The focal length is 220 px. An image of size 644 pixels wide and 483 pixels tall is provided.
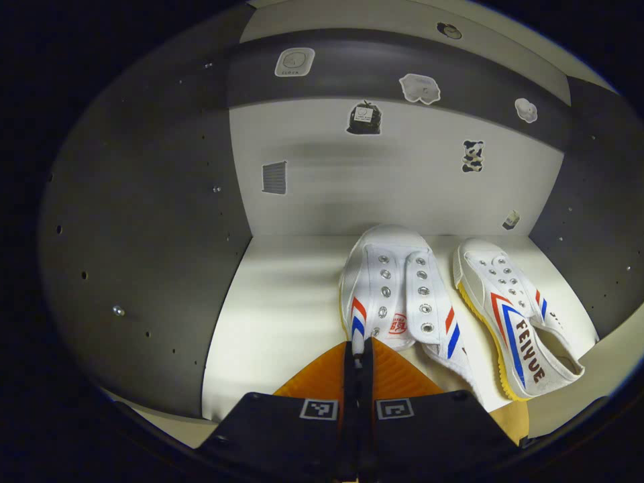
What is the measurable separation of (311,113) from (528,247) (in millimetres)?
437

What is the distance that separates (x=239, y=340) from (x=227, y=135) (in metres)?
0.25

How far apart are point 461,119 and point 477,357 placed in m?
0.31

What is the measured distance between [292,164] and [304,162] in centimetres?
1.5

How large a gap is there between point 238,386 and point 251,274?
0.15 metres

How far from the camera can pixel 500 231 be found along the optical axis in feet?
0.96

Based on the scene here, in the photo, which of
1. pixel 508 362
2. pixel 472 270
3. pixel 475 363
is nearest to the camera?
pixel 508 362

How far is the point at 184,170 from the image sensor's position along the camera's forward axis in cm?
14.5

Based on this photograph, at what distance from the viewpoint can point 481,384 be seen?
113 millimetres

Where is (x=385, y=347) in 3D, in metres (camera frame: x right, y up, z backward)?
(0.037, -0.075, -0.115)

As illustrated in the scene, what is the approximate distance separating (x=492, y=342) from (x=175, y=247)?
12.51 inches

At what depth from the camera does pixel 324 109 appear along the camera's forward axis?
18.9cm

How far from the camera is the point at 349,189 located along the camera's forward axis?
10.25 inches

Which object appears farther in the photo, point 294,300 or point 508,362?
point 294,300

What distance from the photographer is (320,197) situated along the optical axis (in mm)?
270

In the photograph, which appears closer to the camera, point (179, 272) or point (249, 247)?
point (179, 272)

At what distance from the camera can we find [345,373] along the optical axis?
92 millimetres

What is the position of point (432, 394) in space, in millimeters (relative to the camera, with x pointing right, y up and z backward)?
(46, -80, -64)

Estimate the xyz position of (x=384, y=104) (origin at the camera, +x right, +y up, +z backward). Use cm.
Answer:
(5.9, 16.8, -18.0)

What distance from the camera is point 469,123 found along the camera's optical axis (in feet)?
0.58

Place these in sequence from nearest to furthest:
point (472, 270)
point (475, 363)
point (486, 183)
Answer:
point (475, 363), point (472, 270), point (486, 183)

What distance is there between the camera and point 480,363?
0.435 ft
